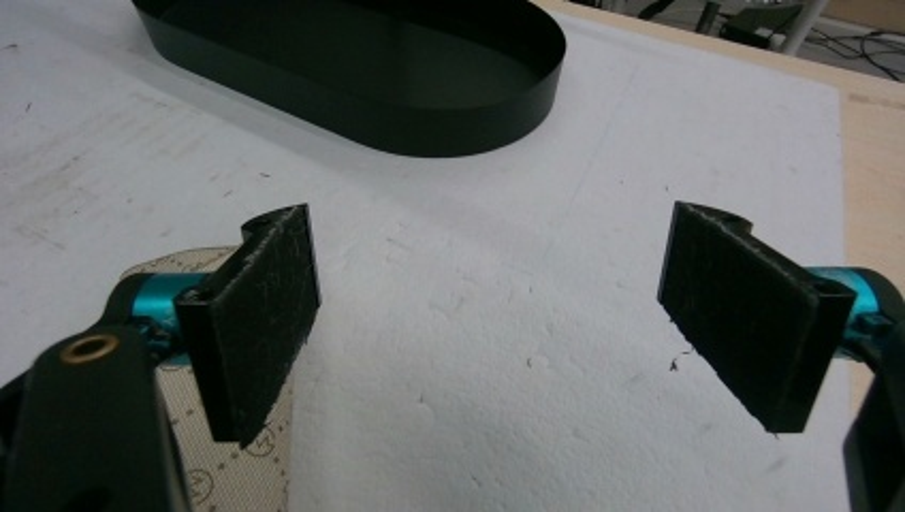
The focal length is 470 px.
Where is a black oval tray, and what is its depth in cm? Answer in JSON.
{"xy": [423, 77], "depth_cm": 29.6}
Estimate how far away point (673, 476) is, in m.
0.148
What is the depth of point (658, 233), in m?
0.216
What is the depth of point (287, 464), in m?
0.131
